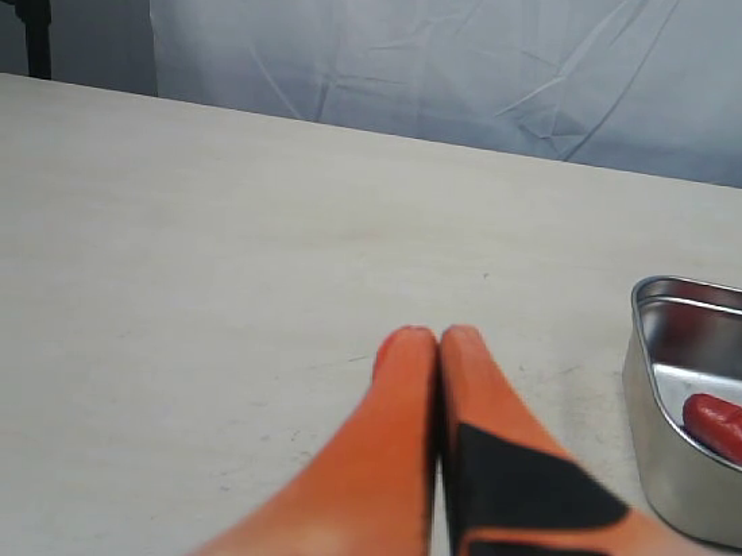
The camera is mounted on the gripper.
Input: How far do I need to slide sideways to line up with the box at x=646, y=374 in centimetres?
Output: Compared with the fingertips, the box at x=646, y=374 sits off to the side by 11.1 cm to the right.
Input: If the hand keeps moving straight where it points, how far until the fingertips are level with the box at x=646, y=374 in centimetres?
Output: Counting only the direction the gripper points, the box at x=646, y=374 is ahead of the jaw tips by 19.3 cm.
